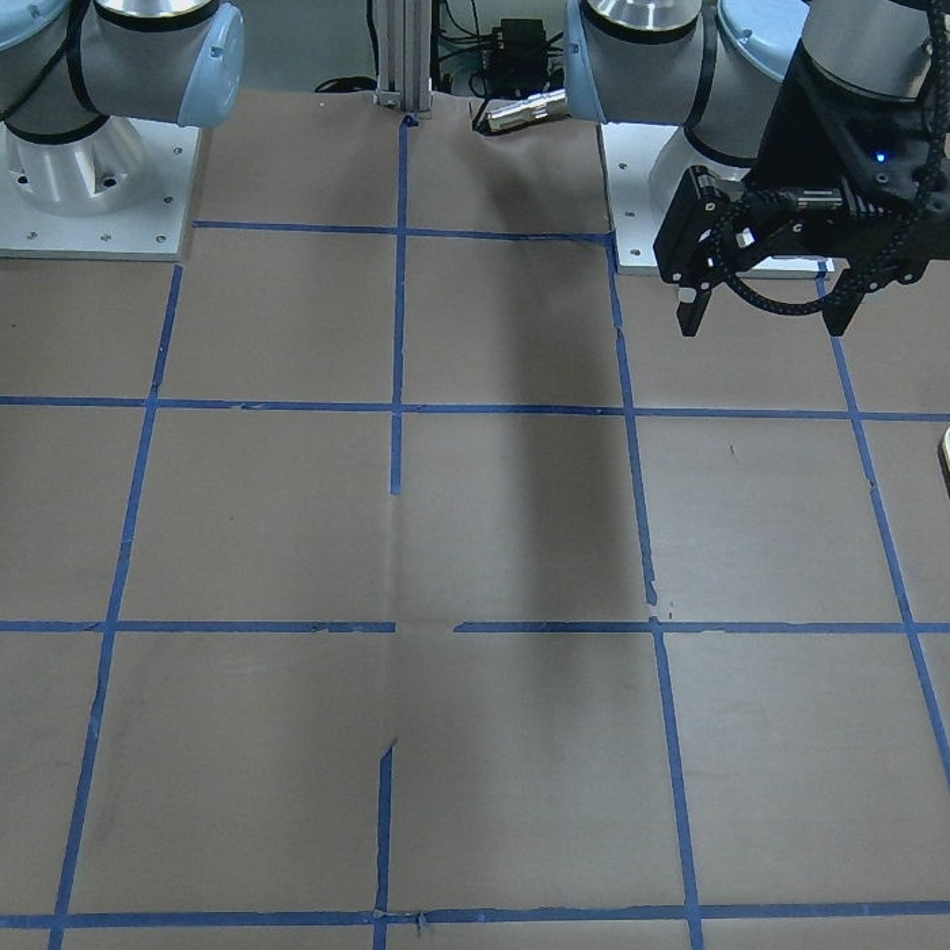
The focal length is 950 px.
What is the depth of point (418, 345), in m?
1.01
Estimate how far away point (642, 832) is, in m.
0.77
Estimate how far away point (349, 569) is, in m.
0.88
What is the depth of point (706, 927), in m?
0.74
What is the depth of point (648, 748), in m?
0.81
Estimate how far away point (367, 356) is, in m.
1.00
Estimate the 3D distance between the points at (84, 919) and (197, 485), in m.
0.39
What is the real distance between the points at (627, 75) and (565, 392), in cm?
31.8
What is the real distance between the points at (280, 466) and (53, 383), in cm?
25.3
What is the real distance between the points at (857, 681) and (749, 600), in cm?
11.5
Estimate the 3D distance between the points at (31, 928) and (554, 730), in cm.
43.4
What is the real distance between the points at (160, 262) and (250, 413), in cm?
22.9
